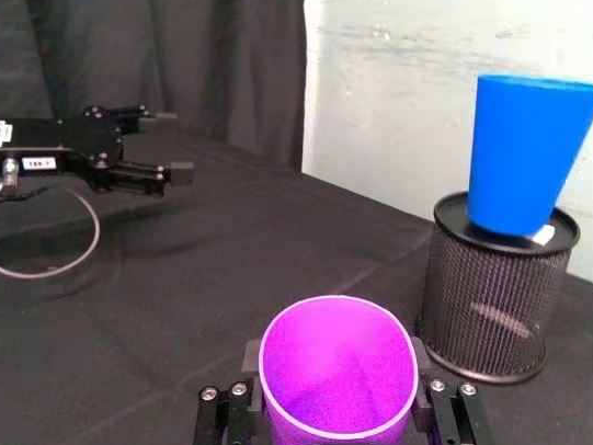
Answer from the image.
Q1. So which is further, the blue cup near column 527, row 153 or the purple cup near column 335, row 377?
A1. blue cup

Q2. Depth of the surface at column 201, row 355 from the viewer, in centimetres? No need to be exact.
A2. 29

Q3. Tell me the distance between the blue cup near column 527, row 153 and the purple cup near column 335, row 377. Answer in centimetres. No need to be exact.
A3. 15

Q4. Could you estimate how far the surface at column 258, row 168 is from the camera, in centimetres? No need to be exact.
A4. 66

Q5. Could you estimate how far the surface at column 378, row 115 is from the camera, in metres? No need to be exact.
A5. 0.87

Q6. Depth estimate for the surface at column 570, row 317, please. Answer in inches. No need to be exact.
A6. 13

